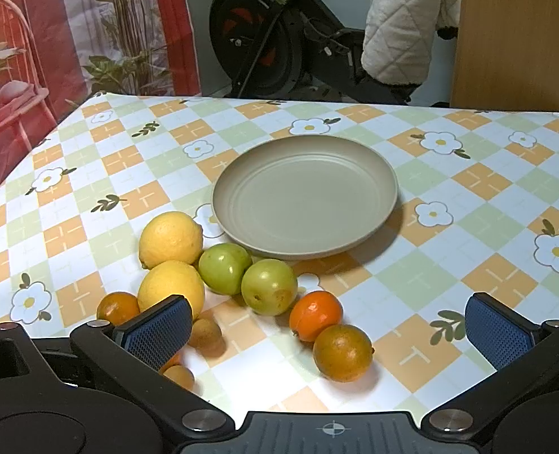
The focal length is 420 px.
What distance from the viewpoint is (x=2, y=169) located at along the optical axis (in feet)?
3.132

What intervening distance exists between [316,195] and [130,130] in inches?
13.56

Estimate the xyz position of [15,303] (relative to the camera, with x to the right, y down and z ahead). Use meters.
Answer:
(-0.294, 0.088, 0.395)

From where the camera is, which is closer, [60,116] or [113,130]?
[113,130]

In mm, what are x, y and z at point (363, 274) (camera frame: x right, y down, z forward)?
(76, 44, 381)

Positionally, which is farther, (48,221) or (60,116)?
(60,116)

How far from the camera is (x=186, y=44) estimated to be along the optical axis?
4.042 feet

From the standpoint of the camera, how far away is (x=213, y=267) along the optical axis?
36.0cm

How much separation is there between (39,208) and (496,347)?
0.569 metres

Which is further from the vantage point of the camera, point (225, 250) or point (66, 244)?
point (66, 244)

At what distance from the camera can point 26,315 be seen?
15.10 inches

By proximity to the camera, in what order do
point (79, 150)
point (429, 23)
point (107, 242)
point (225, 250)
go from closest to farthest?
point (225, 250), point (107, 242), point (79, 150), point (429, 23)

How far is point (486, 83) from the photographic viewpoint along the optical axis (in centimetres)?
66.0

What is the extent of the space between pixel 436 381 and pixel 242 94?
58.32 inches

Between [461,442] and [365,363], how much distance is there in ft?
0.802

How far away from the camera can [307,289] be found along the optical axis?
1.239 ft

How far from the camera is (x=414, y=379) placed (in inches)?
11.75

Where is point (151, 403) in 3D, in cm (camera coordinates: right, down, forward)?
(-2.2, 3.0, 6.5)

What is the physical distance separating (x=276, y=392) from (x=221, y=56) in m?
1.516

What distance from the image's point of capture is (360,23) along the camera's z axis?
1.390 meters

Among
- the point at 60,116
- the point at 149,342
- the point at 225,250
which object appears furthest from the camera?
the point at 60,116

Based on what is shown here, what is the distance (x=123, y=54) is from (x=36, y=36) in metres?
0.286

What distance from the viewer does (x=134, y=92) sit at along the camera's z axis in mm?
1181
